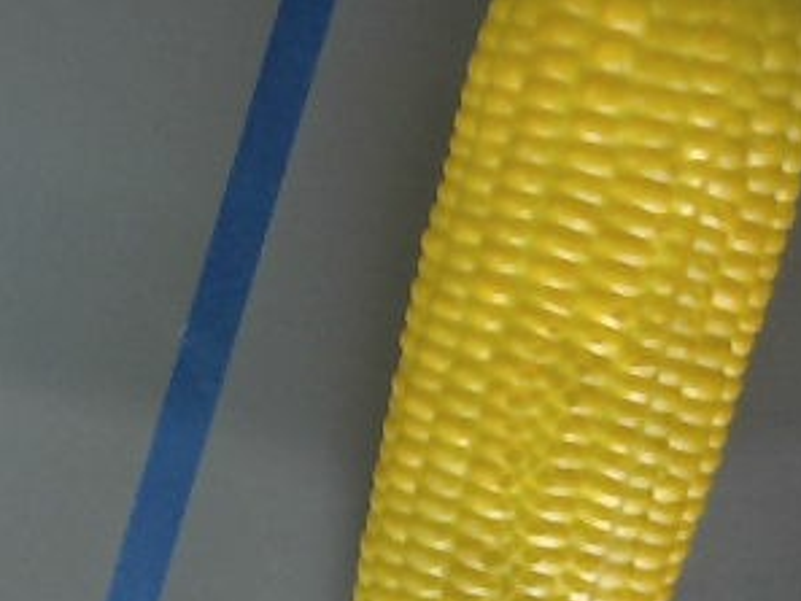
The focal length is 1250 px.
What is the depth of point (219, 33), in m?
0.226
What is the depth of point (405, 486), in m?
0.186
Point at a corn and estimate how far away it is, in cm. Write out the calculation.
Position in the image: (613, 211)
Edge pixels: (403, 358), (721, 443)
Size in the image = sqrt((721 - 403)**2 + (443 - 358)**2) = 329 px
Actual size ~ 4.8 cm
Depth = focal length * actual size / size in the image = 1250 * 4.8 / 329 = 18.2 cm
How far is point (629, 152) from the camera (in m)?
0.169
